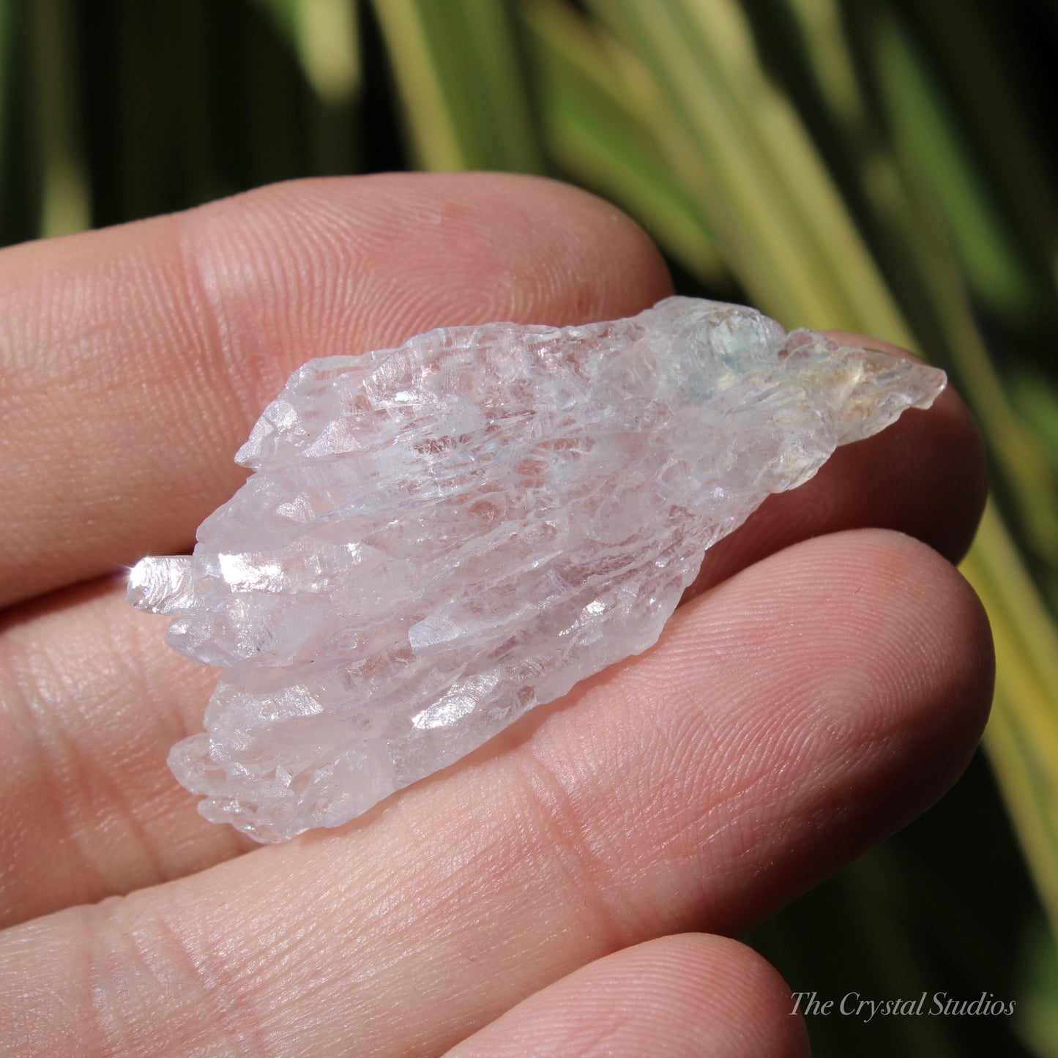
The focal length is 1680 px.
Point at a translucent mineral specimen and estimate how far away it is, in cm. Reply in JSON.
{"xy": [477, 539], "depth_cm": 9.5}
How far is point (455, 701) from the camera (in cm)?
9.4
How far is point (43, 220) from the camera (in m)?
0.122
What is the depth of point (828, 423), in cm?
9.5
